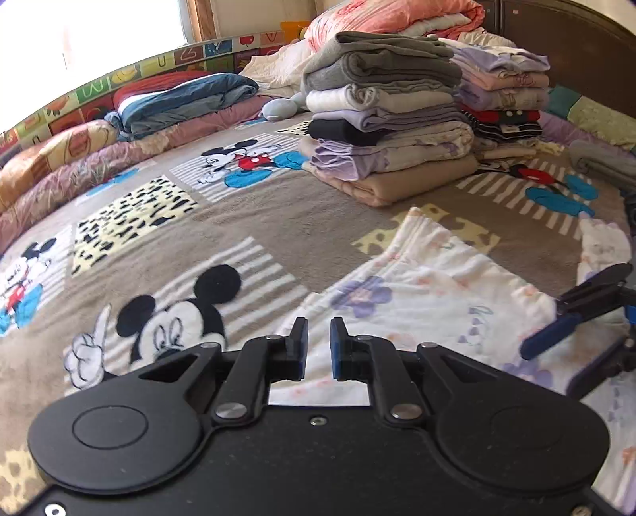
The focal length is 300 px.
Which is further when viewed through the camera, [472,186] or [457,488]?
[472,186]

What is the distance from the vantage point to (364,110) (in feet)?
1.064

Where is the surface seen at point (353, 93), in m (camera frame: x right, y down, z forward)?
(0.042, -0.198, 0.323)

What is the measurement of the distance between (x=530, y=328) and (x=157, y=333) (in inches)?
13.79

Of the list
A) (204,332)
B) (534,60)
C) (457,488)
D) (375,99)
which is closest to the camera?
(457,488)

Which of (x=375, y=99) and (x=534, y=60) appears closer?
(x=375, y=99)

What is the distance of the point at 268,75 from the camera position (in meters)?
1.145

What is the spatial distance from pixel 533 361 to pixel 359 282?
168mm

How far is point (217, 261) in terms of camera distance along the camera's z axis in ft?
1.104

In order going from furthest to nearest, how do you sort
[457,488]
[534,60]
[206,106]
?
[206,106], [534,60], [457,488]

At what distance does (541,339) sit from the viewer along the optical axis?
16.3 cm

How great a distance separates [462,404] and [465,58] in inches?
21.74

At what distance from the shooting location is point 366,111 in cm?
32.3

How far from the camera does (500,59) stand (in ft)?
1.160

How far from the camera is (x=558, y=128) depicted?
0.568 meters

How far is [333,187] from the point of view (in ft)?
1.473

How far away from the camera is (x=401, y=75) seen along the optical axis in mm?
350

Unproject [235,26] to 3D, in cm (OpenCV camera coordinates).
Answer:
(-46.3, -125.4, 121.4)

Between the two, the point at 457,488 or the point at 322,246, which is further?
the point at 322,246

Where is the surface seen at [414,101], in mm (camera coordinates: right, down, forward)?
(130, -212, 352)

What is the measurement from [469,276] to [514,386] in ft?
0.688

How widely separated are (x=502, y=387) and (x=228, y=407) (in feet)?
0.228

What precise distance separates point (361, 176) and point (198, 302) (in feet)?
0.820
